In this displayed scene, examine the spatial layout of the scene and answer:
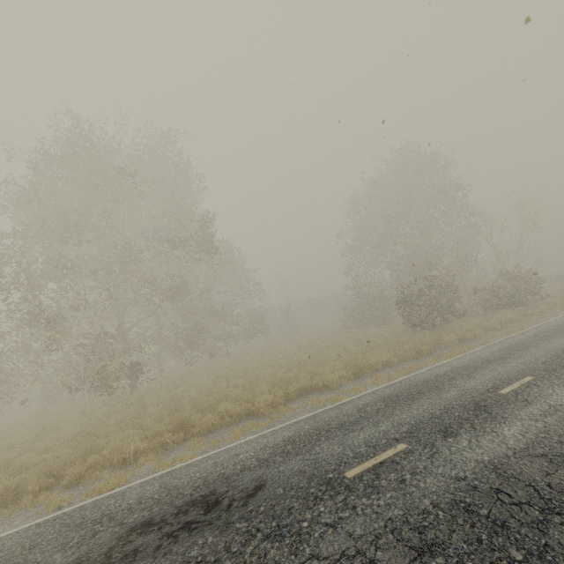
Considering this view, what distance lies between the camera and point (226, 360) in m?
25.8

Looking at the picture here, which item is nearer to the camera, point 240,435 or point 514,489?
point 514,489

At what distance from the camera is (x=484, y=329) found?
17.1 meters

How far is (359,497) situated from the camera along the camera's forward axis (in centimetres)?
450

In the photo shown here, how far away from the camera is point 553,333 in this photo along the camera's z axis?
12172mm

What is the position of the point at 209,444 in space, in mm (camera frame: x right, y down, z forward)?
(-2167, 4847, 8406)

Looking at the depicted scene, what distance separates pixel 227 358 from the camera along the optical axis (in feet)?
93.1

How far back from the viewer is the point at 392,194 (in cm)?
2894

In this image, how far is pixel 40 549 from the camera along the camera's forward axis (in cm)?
491

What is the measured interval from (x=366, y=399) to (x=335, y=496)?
15.7ft

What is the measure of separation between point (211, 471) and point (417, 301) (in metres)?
16.9

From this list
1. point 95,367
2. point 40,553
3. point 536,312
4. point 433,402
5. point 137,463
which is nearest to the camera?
point 40,553

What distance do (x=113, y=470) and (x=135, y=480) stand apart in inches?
61.1

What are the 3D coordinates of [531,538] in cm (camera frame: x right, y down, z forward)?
(292, 300, 330)

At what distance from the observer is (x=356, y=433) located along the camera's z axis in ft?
22.1

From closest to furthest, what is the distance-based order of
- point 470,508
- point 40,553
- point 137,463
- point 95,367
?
point 470,508 < point 40,553 < point 137,463 < point 95,367

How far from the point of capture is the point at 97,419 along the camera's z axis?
14062 mm

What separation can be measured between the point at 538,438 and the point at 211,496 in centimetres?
612

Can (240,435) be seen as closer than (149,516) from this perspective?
No

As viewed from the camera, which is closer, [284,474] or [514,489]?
[514,489]

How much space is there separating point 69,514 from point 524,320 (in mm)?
23276

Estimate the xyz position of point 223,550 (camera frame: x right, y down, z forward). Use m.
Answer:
(-0.83, 3.79, 3.99)
